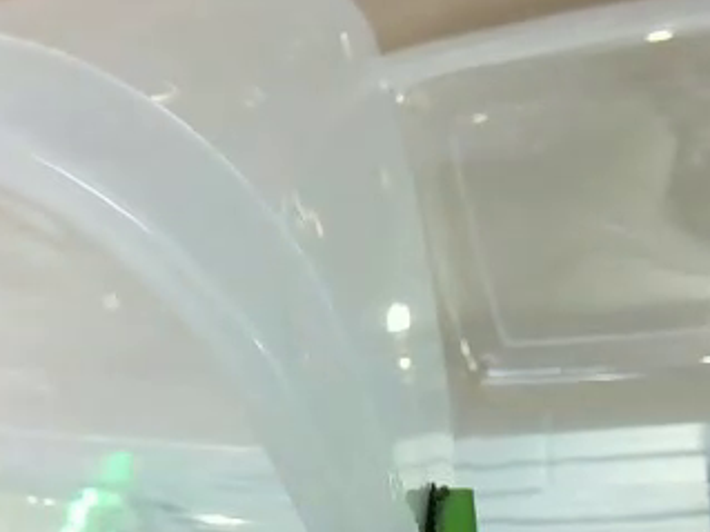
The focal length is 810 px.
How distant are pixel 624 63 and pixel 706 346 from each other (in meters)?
0.14

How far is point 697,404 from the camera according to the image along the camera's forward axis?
36.0cm

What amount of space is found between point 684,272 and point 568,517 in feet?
0.54

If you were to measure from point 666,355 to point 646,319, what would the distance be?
0.02 metres

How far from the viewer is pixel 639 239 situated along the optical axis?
33.1cm

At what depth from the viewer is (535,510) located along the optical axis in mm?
422

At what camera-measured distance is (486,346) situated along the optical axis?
0.38m

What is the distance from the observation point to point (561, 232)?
0.34m

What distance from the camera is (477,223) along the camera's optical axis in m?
0.35

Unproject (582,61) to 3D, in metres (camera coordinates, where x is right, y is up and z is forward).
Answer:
(0.087, 0.082, 0.303)

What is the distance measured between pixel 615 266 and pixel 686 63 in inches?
3.74

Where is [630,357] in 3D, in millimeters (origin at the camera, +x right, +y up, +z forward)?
(128, -41, 359)

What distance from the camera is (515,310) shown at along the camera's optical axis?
365 mm

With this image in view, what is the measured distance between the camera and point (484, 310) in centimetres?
36.9

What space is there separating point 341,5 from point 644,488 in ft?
0.93

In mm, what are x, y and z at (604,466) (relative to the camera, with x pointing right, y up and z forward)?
(129, -102, 395)

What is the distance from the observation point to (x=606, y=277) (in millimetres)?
343
